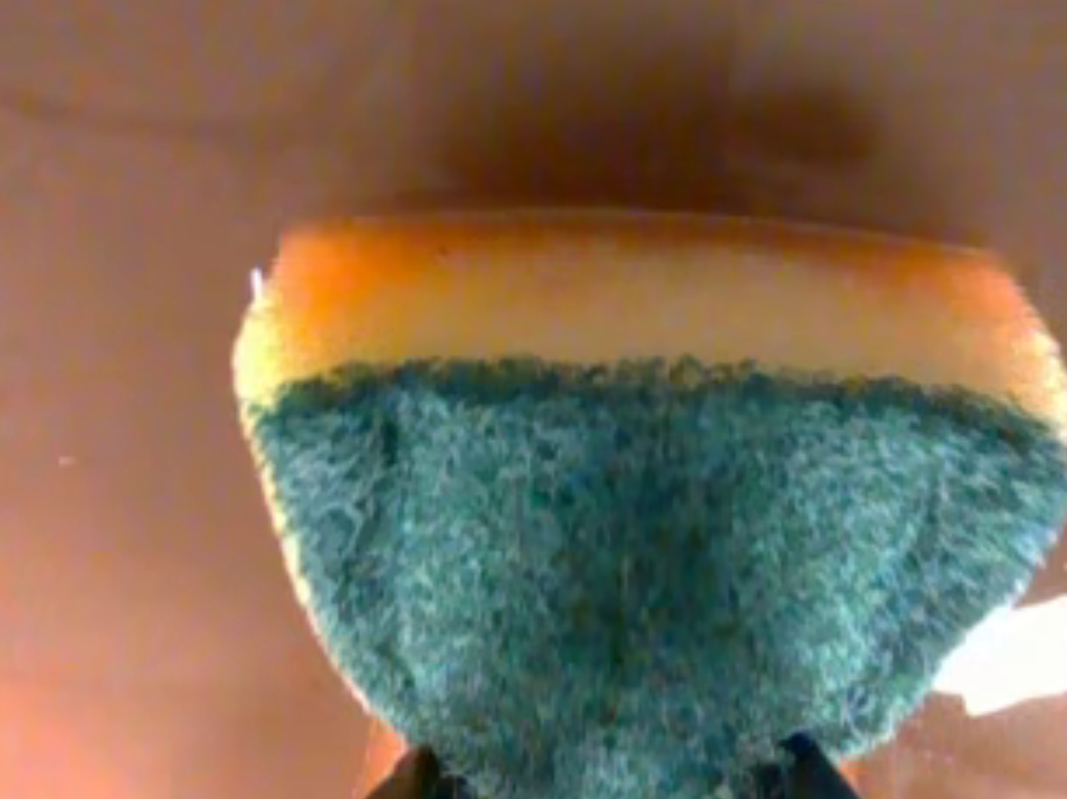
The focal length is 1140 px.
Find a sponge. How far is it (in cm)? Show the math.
Location: (667, 448)
Opposite edges: (312, 617), (981, 617)
Size in pixels = 981 - 312 = 669 px
Physical size: about 4.5 cm
Distance = focal length * physical size / size in pixels = 1140 * 4.5 / 669 = 7.7 cm
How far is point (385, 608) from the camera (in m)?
0.075
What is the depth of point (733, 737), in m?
0.080
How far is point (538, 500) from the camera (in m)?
0.072
